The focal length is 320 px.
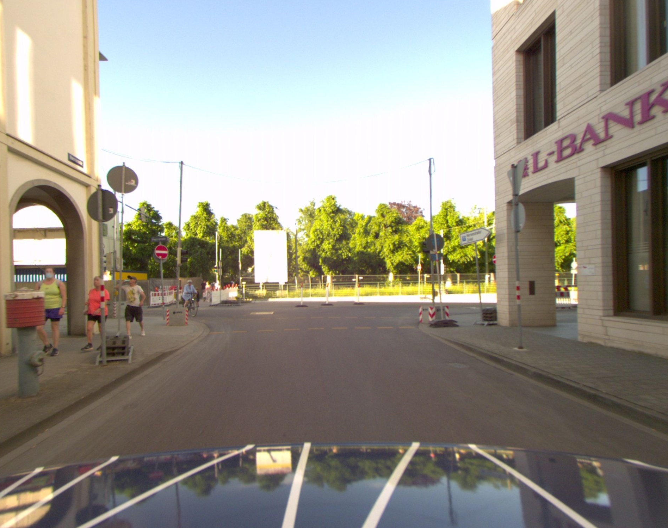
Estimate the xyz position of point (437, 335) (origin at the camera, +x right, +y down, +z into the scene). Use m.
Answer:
(2.89, 2.05, 9.34)

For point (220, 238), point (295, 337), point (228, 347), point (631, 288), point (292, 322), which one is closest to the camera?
point (631, 288)

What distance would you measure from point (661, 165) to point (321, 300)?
22.9 meters

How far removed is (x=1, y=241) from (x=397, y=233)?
117ft

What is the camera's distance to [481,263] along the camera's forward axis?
45.9m

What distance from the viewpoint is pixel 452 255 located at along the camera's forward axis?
36447 mm

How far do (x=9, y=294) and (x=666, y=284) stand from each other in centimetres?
1231

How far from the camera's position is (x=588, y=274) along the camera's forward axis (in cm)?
722

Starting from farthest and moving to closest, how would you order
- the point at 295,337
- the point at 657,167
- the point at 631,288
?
the point at 295,337, the point at 631,288, the point at 657,167

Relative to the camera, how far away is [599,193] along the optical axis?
23.2ft

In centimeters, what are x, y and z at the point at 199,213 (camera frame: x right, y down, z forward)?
(-1491, -554, 3439)

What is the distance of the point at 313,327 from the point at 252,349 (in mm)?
3623

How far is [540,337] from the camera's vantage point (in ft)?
27.9

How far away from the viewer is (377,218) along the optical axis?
120 feet

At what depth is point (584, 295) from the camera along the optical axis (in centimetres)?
731

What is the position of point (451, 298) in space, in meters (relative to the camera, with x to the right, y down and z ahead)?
(10.32, 3.18, 29.58)

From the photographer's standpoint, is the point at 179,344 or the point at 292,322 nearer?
the point at 179,344

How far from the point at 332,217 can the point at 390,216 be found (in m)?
6.22

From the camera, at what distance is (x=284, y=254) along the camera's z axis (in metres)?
30.2

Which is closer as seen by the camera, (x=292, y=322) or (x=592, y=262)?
(x=592, y=262)

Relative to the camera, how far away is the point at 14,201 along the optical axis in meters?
6.07

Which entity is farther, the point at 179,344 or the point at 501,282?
the point at 501,282

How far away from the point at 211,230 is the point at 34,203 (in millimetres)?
25223
